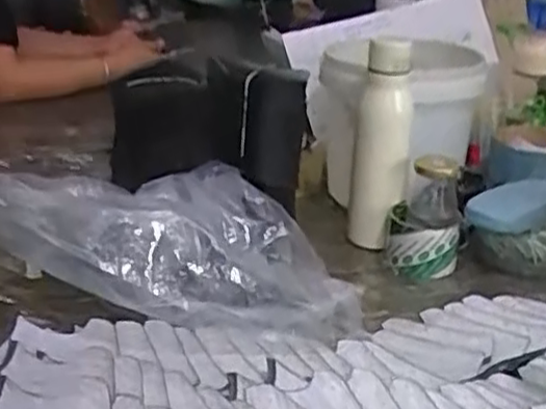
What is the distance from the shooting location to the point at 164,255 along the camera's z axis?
2.040 feet

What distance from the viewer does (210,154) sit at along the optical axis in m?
0.859

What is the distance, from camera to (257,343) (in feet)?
2.123

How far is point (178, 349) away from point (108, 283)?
82mm

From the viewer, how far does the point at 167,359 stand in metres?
0.638

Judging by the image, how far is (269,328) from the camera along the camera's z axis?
0.648m

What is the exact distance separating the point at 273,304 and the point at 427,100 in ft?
1.363

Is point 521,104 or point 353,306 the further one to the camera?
point 521,104

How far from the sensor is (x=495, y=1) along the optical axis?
1.271 metres

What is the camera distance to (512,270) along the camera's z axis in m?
0.807

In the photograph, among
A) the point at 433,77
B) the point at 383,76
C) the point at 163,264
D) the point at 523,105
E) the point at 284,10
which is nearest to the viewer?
the point at 163,264

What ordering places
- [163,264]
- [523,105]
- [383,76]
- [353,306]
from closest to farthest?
[163,264], [353,306], [383,76], [523,105]

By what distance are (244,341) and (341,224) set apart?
0.351m

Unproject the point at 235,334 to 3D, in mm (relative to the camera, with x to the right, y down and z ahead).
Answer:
(-32, 113, 644)

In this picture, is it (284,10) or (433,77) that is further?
(284,10)

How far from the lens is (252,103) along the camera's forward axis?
743 mm

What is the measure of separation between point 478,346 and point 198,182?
1.041 ft

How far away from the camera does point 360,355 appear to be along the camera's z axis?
2.193 feet

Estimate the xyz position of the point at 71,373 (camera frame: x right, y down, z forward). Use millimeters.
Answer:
(-165, 138, 615)

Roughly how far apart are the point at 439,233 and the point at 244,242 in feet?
0.761

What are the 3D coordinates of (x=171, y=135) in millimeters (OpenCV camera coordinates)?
(-109, -74, 800)

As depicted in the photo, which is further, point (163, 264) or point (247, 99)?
point (247, 99)

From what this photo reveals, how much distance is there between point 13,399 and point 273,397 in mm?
202
